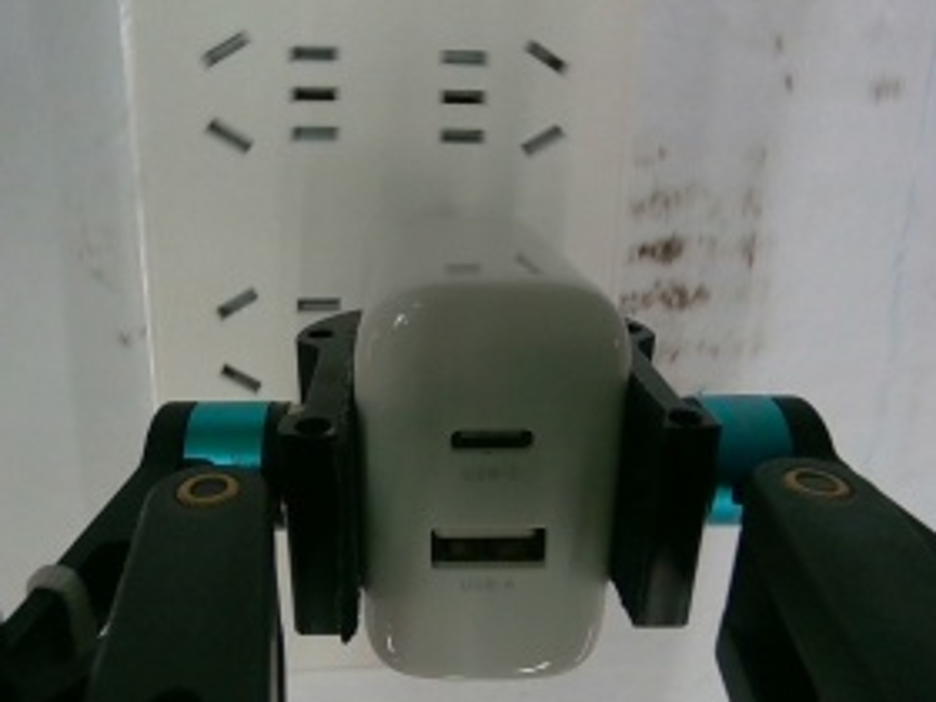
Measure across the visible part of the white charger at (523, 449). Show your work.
Physical size ≈ 3.1 cm
Edges: (366, 449), (616, 449)
Apparent size = 616 - 366 = 250 px
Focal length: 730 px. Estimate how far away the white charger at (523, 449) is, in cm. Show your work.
Depth = focal length × physical size / apparent size = 730 × 3.1 / 250 = 9.1 cm
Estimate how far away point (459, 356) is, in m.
0.084
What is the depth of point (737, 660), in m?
0.074
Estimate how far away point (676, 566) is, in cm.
8.5
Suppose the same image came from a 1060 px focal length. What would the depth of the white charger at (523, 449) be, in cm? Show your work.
Depth = focal length × physical size / apparent size = 1060 × 3.1 / 250 = 13.1 cm
